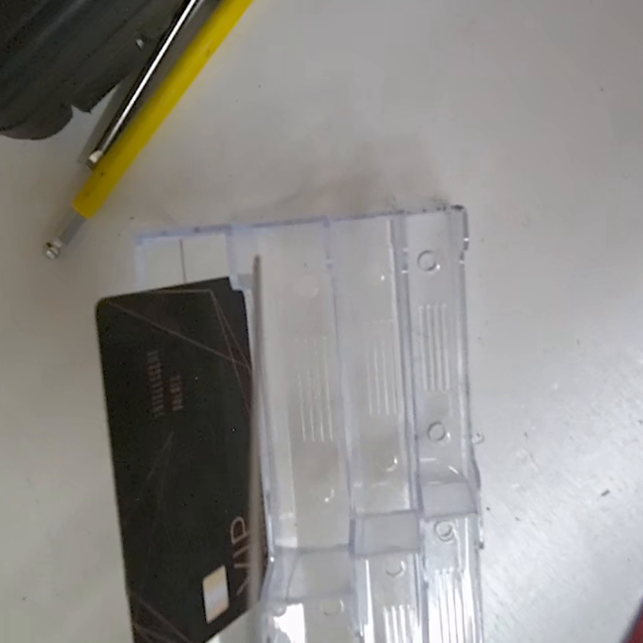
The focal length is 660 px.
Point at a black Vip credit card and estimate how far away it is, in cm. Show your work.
Position in the image: (174, 337)
Endpoints: (168, 288), (207, 640)
Span in pixels = √((207 - 168)² + (640 - 288)²) = 354 px
Real span ≈ 8.6 cm
Depth = focal length · real span / span in pixels = 660 · 8.6 / 354 = 16.0 cm
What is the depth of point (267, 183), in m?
0.247
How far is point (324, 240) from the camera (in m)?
0.248
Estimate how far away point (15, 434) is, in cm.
26.0
